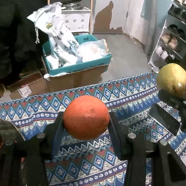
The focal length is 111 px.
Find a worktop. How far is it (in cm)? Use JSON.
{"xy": [122, 166], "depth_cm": 24.0}
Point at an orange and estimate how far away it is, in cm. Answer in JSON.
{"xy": [86, 117], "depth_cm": 9.4}
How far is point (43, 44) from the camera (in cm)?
59.0
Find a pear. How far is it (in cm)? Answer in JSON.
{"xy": [172, 79], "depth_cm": 12.1}
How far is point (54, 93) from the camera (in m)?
0.362
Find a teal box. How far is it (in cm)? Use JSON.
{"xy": [83, 64], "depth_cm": 54.1}
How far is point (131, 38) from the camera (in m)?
1.669
